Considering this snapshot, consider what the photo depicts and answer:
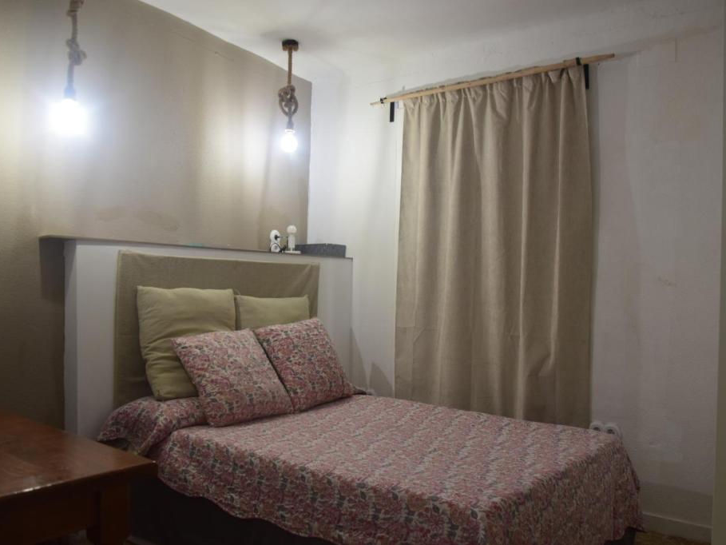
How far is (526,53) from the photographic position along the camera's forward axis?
126 inches

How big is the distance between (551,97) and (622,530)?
208 centimetres

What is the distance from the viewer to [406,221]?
3516mm

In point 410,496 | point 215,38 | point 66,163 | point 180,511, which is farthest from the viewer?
point 215,38

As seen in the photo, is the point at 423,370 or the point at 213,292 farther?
the point at 423,370

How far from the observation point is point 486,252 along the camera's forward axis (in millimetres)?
3187

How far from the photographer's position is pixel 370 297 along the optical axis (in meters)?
3.75

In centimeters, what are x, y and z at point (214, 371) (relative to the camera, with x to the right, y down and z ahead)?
(-63, 42, 247)

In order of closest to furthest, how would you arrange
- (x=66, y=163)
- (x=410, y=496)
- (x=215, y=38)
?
(x=410, y=496) < (x=66, y=163) < (x=215, y=38)

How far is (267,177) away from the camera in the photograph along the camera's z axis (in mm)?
3668

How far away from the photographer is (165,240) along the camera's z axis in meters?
3.05

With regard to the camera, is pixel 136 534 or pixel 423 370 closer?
pixel 136 534

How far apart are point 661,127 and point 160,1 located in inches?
101

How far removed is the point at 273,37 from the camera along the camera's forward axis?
3348 mm

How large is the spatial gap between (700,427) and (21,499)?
8.85 feet

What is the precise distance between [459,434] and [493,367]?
0.85 metres

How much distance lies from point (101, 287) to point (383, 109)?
2074 mm

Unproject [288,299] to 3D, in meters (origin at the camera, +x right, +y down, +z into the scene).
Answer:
(-0.41, 0.15, 3.24)

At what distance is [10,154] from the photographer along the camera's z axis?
2443 millimetres

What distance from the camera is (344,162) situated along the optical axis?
387cm

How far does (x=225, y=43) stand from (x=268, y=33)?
277 mm

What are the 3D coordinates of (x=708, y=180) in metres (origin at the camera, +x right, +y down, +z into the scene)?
(1.59, -0.43, 2.67)

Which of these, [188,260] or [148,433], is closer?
[148,433]
